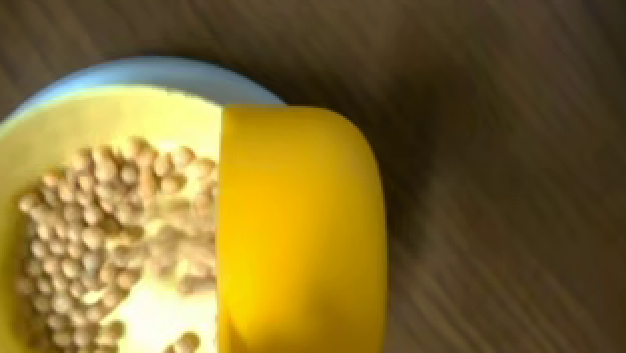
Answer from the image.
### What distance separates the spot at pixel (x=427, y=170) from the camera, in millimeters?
271 millimeters

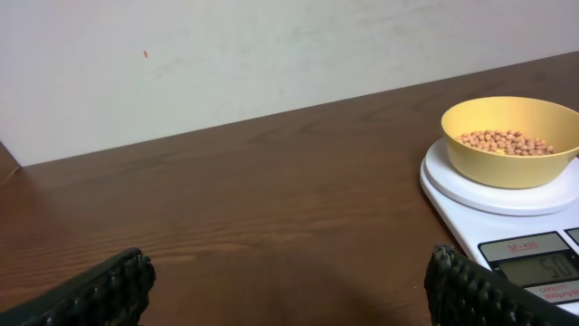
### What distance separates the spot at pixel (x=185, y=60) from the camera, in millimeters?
538 millimeters

